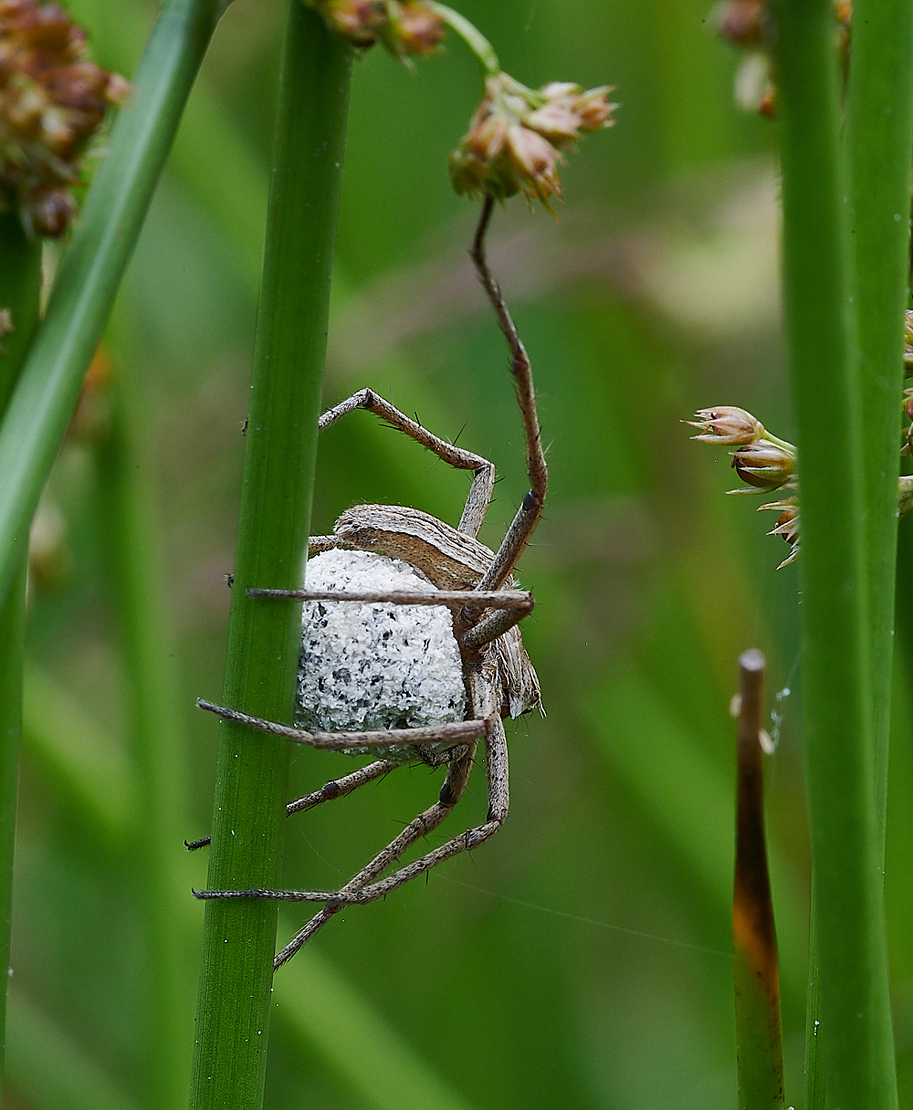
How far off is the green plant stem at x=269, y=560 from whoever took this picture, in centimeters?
approximately 8.5 centimeters
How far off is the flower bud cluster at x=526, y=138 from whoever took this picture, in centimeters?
approximately 8.1 centimeters
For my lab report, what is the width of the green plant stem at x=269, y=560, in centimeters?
approximately 0.3 centimeters
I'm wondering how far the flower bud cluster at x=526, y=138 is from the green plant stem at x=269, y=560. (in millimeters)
approximately 25 millimeters
